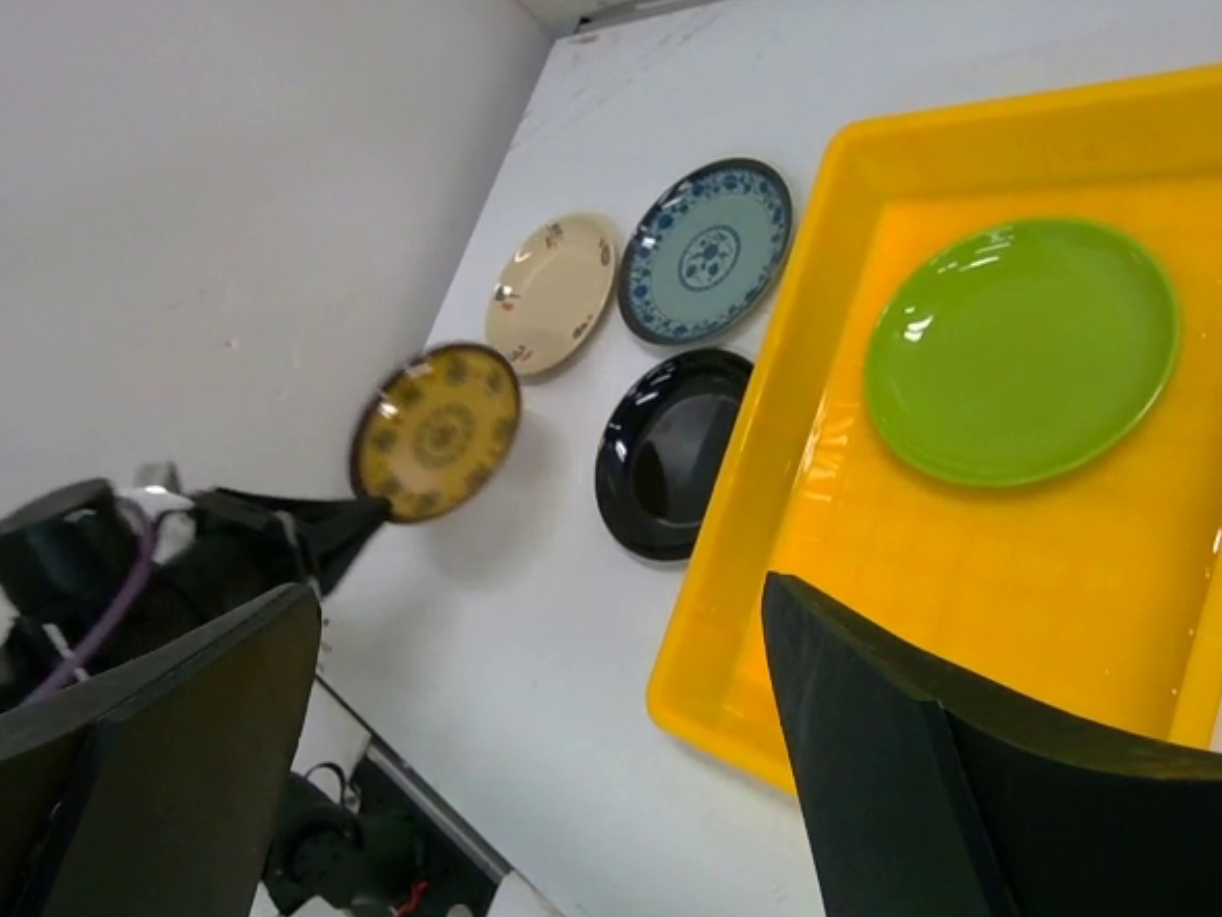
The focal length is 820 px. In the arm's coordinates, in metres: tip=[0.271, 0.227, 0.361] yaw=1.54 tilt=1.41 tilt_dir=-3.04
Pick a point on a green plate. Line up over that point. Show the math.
Green plate: pixel (1028, 345)
Where the gripper would land: (1042, 787)
Error right in the image ~ 0.053 m
Error up in the image ~ 0.212 m
Image right, in the arm's axes = (cos(yaw), sin(yaw)) = (cos(1.54), sin(1.54)) = (0.031, 1.000)
Image up, in the arm's axes = (-sin(yaw), cos(yaw)) = (-1.000, 0.031)
Move = error right * image right + error up * image up = 0.053 * (0.031, 1.000) + 0.212 * (-1.000, 0.031) = (-0.210, 0.060) m
New position = tip + move = (0.271, 0.227) + (-0.210, 0.060) = (0.061, 0.287) m
Distance to move = sqrt((-0.210)**2 + 0.060**2) = 0.218 m
Lined up to begin with (within 0.02 m)? 0.218 >= 0.02, so no
